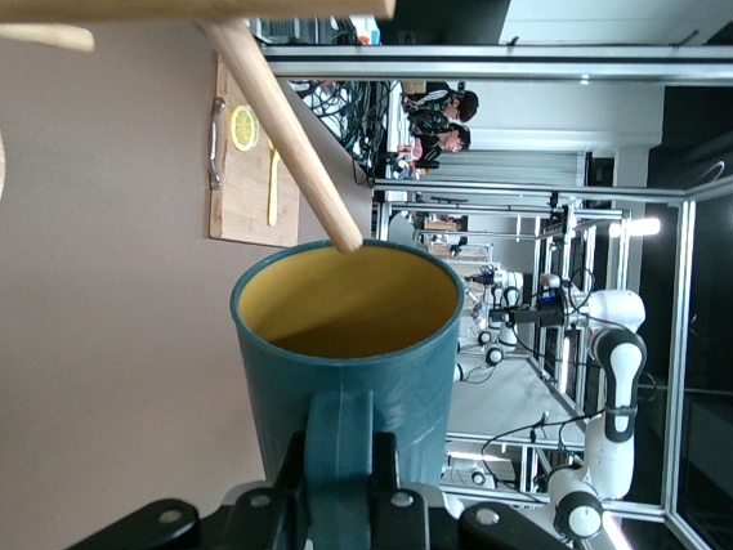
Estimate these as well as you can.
is the thin peg located at [286, 137] further away than 9cm from cam
(Y/N)
Answer:
Y.
is pixel [174, 86] further away than 40cm from cam
(Y/N)
Answer:
Y.
is pixel [647, 71] further away than 30cm from cam
(Y/N)
Answer:
Y.
is pixel [190, 393] further away than 93cm from cam
(Y/N)
Answer:
N.
is pixel [562, 486] further away than 70cm from cam
(Y/N)
Answer:
Y.
is pixel [268, 237] further away than 200cm from cam
(Y/N)
Answer:
N.
I'm wondering how far pixel [430, 412] is from the thin peg located at [286, 137]. In cm, please.
Answer:
Approximately 9.3cm.
Distance of pixel [430, 412] from the lens, in cm?
Answer:
It's roughly 15.4cm from the lens.
